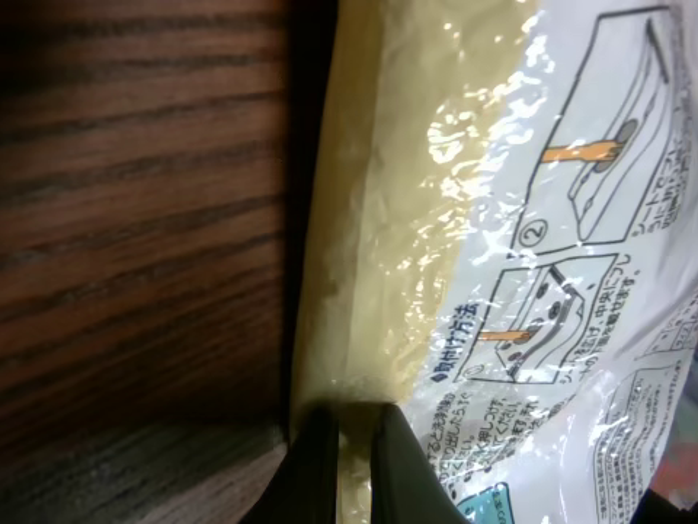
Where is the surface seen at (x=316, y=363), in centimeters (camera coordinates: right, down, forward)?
(-0.6, 1.8, 8.5)

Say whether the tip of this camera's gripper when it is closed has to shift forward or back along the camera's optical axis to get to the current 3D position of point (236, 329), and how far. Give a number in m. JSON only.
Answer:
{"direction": "back", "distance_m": 0.021}

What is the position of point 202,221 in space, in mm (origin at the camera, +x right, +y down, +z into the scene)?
(-19, -5, 61)

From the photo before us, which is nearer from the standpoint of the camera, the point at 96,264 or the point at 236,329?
the point at 96,264

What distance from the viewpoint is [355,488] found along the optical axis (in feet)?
0.302

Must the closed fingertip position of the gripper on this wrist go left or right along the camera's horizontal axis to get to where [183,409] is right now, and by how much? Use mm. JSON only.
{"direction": "left", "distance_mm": 24}

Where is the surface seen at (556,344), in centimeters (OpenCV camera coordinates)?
(5.0, 2.0, 11.4)

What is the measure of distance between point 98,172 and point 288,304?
0.131 feet

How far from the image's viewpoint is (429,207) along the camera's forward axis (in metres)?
0.082

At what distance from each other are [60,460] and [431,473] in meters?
0.050

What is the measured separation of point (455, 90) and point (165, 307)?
0.178ft

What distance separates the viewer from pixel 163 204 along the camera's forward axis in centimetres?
5.6

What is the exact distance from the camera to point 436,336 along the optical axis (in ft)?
0.312

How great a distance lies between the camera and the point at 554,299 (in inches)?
4.27

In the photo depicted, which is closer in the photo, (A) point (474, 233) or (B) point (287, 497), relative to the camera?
(B) point (287, 497)

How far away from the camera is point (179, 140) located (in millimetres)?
53

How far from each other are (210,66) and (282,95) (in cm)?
1.2

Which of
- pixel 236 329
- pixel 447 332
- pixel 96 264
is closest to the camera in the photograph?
pixel 96 264

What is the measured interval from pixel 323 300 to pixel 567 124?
0.058m

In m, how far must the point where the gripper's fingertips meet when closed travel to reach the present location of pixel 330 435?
0.016

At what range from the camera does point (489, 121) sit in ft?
0.266

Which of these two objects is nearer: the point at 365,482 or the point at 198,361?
the point at 198,361

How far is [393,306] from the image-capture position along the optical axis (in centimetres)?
8.6

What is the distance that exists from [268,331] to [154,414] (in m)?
0.021

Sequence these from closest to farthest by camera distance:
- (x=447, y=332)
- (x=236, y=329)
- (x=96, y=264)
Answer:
(x=96, y=264), (x=236, y=329), (x=447, y=332)

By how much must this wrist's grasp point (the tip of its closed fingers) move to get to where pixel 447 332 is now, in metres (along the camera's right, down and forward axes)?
(0.022, -0.020, 0.001)

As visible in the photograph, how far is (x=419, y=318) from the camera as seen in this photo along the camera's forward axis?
3.57 inches
